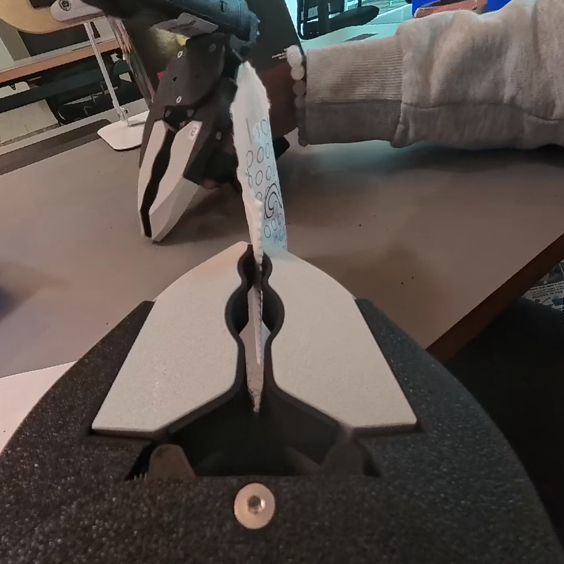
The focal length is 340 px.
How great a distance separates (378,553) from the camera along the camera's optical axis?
0.156ft

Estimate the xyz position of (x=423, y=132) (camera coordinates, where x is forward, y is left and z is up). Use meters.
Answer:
(0.263, -0.104, 0.114)

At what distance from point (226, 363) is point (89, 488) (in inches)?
1.29

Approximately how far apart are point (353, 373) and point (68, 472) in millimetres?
57

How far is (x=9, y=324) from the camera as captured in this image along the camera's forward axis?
0.212 meters

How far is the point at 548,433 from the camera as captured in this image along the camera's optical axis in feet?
0.699

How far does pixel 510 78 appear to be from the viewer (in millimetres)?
231

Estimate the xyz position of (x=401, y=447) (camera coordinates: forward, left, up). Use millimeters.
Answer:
(64, -21, -29)

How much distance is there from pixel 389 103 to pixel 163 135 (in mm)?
171

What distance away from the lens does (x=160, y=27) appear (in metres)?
0.221

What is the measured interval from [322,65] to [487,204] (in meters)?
0.155

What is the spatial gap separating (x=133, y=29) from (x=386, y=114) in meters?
0.275

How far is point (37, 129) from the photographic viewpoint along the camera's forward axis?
3.649m

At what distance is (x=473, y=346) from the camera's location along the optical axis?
26.3 cm

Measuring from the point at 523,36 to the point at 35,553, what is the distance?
0.322m

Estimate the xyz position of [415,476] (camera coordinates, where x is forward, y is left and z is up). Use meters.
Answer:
(0.060, -0.022, -0.032)

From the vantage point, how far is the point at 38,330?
0.668ft

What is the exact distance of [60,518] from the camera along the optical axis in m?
0.048
